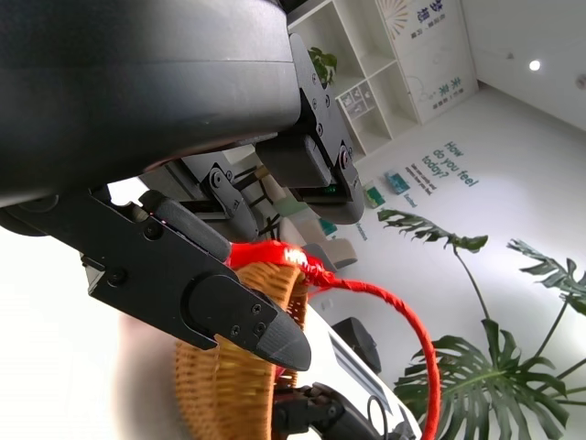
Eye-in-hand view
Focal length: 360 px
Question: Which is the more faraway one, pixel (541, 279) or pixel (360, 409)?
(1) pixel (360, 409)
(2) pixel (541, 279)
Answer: 2

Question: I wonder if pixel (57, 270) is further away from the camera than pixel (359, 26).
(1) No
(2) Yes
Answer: 1

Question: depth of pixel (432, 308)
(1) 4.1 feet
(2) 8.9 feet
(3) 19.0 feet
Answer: 2

